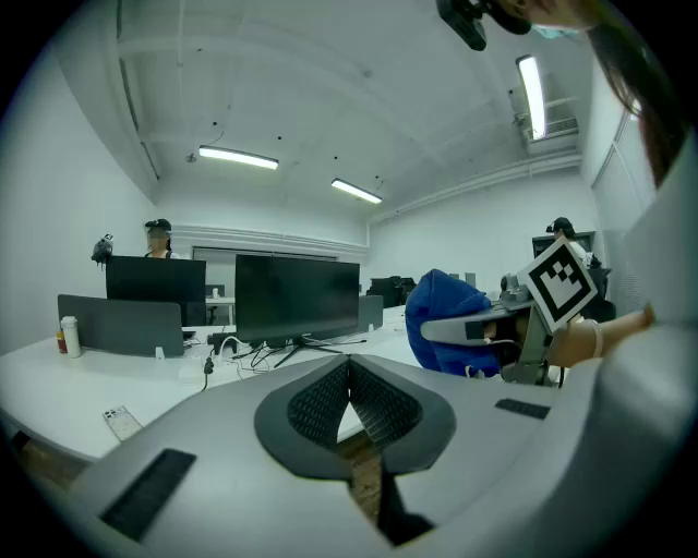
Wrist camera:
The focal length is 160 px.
<question>distance from camera to pixel (284,267)? I need it in metres. Leave out the unit.</question>
<answer>0.68</answer>
<question>Depth of pixel (380,325) from the viewer? I need it in metres. Leave out the unit.</question>
<answer>1.16</answer>
<question>Taking depth into account, what's the distance between pixel (285,324) and pixel (372,274)? I need it in metres. Leave out the unit.</question>
<answer>4.01</answer>
